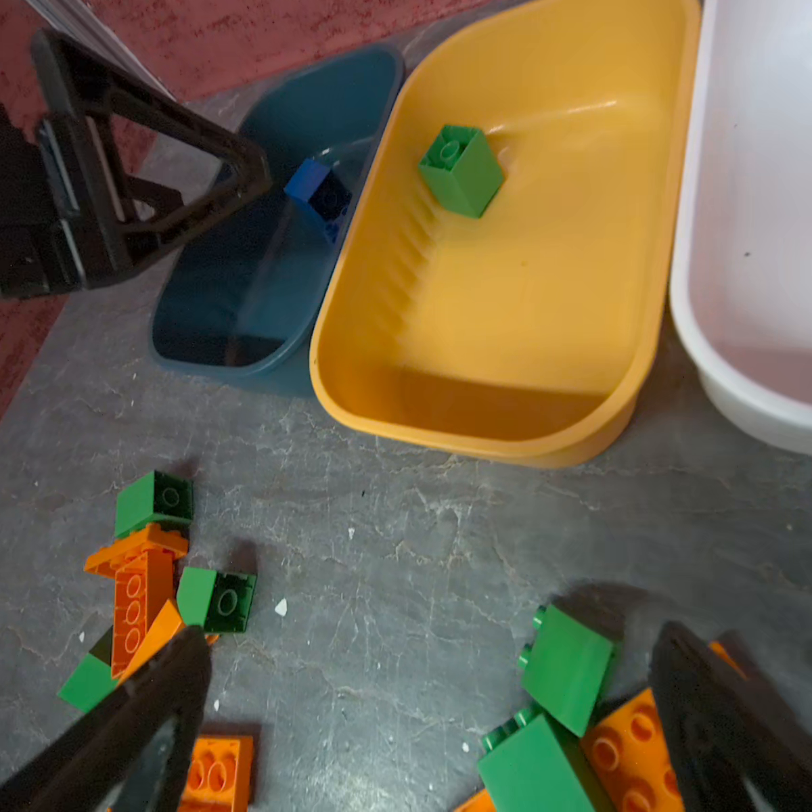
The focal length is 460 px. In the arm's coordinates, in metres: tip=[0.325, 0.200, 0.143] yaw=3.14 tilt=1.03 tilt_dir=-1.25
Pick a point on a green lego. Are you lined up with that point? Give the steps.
Green lego: pixel (564, 664)
Where the gripper would land if lowered straight down: (547, 650)
Offset right in the picture ~ 0.007 m
Offset up in the picture ~ -0.004 m
Picture right, in the arm's axes = (cos(yaw), sin(yaw)) = (cos(3.14), sin(3.14)) = (-1.000, 0.002)
Picture up, in the arm's axes = (-sin(yaw), cos(yaw)) = (-0.002, -1.000)
Move = offset right * picture right + offset up * picture up = 0.007 * (-1.000, 0.002) + (-0.004) * (-0.002, -1.000) = (-0.007, 0.004) m
Goal = tip + move = (0.325, 0.200) + (-0.007, 0.004) = (0.318, 0.204) m
Length of the move = sqrt((-0.007)**2 + 0.004**2) = 0.008 m
Lined up (within 0.02 m)? 0.008 < 0.02, so yes
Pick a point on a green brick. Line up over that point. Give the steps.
Green brick: pixel (461, 170)
Where the gripper would land if lowered straight down: (547, 650)
Offset right in the picture ~ -0.012 m
Offset up in the picture ~ 0.237 m
Picture right, in the arm's axes = (cos(yaw), sin(yaw)) = (cos(3.14), sin(3.14)) = (-1.000, 0.002)
Picture up, in the arm's axes = (-sin(yaw), cos(yaw)) = (-0.002, -1.000)
Move = offset right * picture right + offset up * picture up = -0.012 * (-1.000, 0.002) + 0.237 * (-0.002, -1.000) = (0.012, -0.237) m
Goal = tip + move = (0.325, 0.200) + (0.012, -0.237) = (0.337, -0.037) m
Length of the move = sqrt(0.012**2 + (-0.237)**2) = 0.237 m
Lined up before the move (within 0.02 m)? 0.237 >= 0.02, so no
